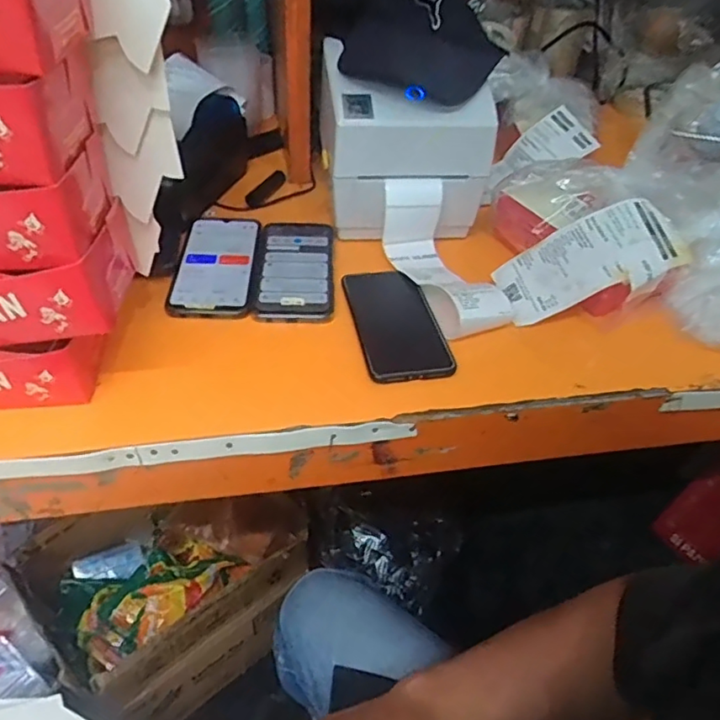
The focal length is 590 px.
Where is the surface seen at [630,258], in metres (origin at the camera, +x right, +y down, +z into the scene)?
(0.257, -0.096, 0.562)

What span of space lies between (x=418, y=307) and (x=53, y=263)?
1.059 ft

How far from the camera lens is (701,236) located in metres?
0.610

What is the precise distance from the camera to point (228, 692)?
3.194ft

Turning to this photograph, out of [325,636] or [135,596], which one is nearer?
[325,636]

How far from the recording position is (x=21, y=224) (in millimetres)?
369

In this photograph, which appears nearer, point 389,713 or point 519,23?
point 389,713

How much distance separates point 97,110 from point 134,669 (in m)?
0.663

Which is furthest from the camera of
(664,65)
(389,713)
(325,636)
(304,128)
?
(664,65)

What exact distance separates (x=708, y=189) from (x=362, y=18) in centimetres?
42.1

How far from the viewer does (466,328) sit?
0.554 metres

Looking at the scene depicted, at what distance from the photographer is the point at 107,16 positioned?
0.405 metres

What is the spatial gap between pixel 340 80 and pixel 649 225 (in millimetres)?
346

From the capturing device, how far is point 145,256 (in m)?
0.516

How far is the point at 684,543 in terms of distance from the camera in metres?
1.123

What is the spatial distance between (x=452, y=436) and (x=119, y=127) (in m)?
0.363

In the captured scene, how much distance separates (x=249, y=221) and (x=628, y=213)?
1.335 feet

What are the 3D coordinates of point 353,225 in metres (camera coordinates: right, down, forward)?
(-0.007, -0.153, 0.674)

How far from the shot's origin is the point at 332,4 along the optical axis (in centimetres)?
67.9

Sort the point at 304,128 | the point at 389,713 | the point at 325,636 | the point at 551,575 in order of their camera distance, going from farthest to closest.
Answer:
the point at 551,575 > the point at 304,128 > the point at 325,636 > the point at 389,713

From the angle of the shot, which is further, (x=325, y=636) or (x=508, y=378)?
(x=325, y=636)

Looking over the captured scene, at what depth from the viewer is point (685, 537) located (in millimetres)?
1118

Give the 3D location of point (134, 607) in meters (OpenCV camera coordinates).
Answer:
(-0.331, 0.363, 0.867)
